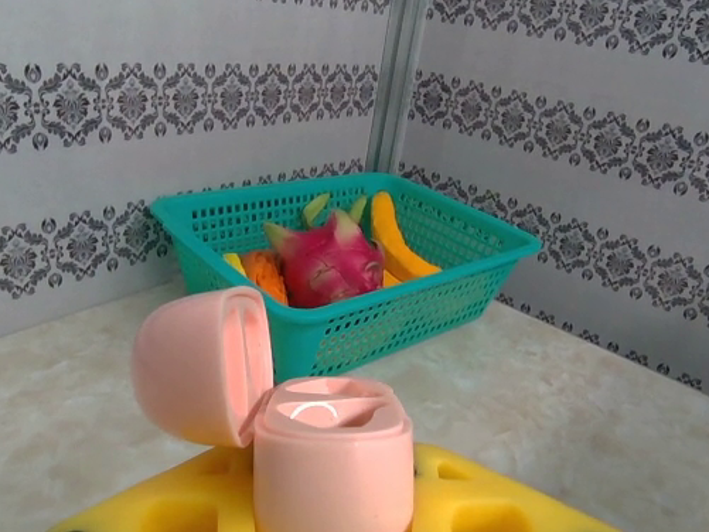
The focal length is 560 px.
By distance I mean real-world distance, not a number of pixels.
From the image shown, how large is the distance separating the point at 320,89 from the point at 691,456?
0.56 metres

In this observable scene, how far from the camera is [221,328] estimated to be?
8.0cm

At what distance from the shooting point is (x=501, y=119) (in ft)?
2.39

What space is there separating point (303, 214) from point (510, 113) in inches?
11.63

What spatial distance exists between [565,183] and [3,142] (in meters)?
0.60

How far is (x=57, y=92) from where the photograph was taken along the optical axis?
1.499 feet

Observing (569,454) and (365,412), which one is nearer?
(365,412)

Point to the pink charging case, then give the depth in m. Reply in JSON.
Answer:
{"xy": [329, 473], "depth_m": 0.068}

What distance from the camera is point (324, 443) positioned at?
69 millimetres

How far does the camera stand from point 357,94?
2.523 feet

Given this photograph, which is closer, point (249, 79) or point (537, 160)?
point (249, 79)

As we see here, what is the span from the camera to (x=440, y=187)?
81.0cm

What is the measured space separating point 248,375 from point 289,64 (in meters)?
0.62

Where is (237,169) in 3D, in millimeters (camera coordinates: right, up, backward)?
(-137, 113, -647)

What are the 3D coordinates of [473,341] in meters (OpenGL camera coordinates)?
(0.129, -0.082, -0.610)

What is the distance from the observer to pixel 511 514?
0.07 m

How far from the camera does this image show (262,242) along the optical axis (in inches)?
25.72

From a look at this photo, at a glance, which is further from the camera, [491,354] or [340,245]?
[491,354]
